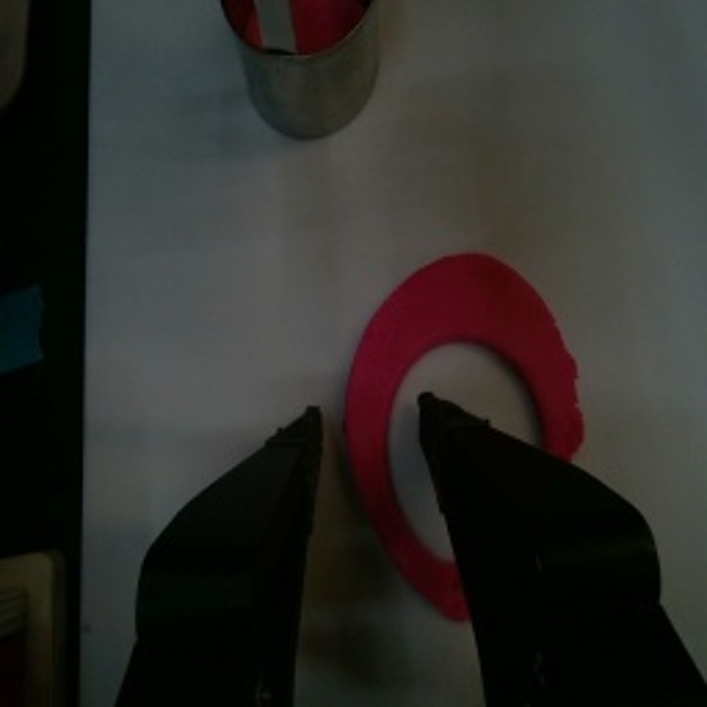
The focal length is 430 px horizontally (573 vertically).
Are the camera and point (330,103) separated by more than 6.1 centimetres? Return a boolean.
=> True
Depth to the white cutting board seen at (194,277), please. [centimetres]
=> ~15.8 centimetres
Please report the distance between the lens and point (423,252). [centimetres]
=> ~15.7 centimetres
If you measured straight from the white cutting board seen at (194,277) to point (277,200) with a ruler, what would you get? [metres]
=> ~0.037 metres
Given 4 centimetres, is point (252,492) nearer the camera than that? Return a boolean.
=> False
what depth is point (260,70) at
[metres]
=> ~0.144 metres
